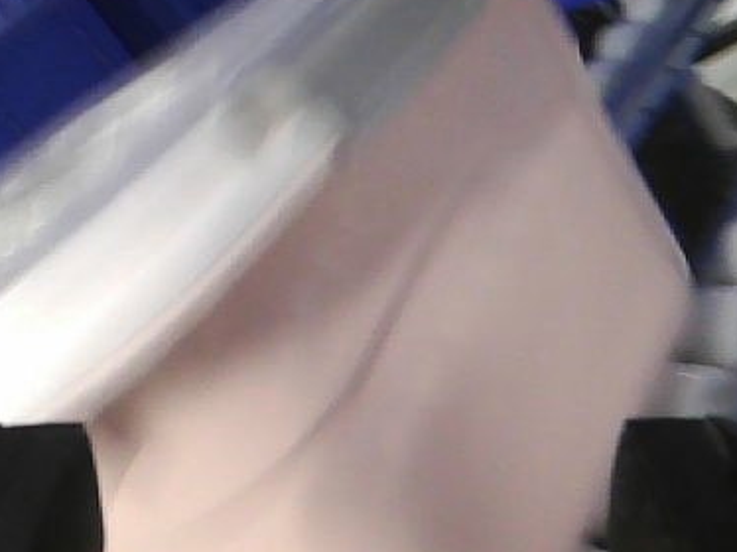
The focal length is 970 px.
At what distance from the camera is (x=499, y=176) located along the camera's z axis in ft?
0.96

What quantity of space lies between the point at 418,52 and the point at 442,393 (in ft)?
0.33

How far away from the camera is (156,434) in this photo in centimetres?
22.5

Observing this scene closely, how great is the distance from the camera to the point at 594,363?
1.085ft

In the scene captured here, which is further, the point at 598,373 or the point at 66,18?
the point at 66,18

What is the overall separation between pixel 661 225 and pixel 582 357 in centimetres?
7.0

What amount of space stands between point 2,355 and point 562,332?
0.608 feet

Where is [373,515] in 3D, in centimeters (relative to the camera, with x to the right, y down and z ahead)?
(0.1, 6.4, 26.6)

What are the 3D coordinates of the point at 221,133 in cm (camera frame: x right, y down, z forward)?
(-3.0, -3.0, 20.0)

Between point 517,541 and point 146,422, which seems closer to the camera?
point 146,422

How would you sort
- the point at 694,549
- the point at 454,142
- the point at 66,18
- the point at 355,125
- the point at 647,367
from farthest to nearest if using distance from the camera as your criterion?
the point at 66,18
the point at 647,367
the point at 454,142
the point at 355,125
the point at 694,549

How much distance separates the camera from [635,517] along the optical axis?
0.11 meters

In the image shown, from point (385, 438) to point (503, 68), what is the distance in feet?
0.37

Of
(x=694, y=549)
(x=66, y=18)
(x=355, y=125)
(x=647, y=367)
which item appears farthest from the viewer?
(x=66, y=18)

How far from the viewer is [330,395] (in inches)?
9.74

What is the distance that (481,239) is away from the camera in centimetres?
28.8

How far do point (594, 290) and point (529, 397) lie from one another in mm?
48

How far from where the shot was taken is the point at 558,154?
0.31 metres

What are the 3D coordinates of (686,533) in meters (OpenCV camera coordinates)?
(0.030, 0.025, 0.097)

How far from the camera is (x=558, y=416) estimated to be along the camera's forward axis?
12.56 inches

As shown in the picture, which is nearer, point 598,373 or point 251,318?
point 251,318

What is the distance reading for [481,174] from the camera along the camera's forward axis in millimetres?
285

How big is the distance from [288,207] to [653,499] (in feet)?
0.37
